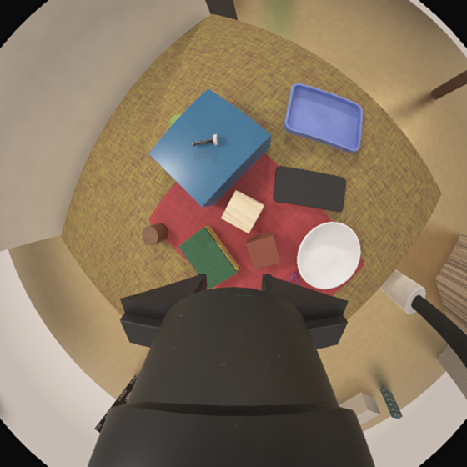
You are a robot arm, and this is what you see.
Input: Which side of the fingers is the bowl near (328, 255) on, and how far over?
Output: Something like 7.9 inches right.
Input: How much farther forward along the gripper's axis is the bolt than the fingertips?
Output: Looks like 7.9 inches.
Input: Determine the displacement, expressed in the gripper frame, that brings the fingertips to the phone.
Output: 5.8 inches right, 2.1 inches up and 9.7 inches forward.
Input: Say whether the arm needs to shift left or right to align with the cylinder.
Output: Left, no doubt.
Input: Please report the distance between the lens and the sponge near (209, 256).
Output: It's roughly 14.5 inches from the lens.
Input: Where's the block near (243, 211) relative to you, gripper frame, all three ways?
Output: Estimate: 0.6 inches right, 0.4 inches up and 8.4 inches forward.
Input: Along the approach direction, how far is the box near (209, 158) past the fingertips?
Output: Something like 8.3 inches.
